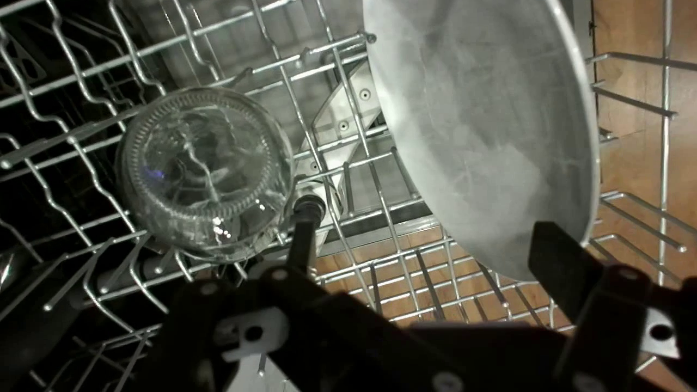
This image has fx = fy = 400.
Seen from the camera, the spot at (613, 75) lies further off than the spot at (412, 66) by about 24.9 in.
Seen from the camera, the spot at (493, 94) lies further off than the spot at (580, 329) by about 3.9 in.
Seen from the camera, the spot at (677, 197) lies further off than the spot at (554, 51) by about 34.9 in.
distance from the spot at (677, 197) to the spot at (580, 329) is roughly 47.6 in
The spot at (354, 73) is at a depth of 12.3 in.
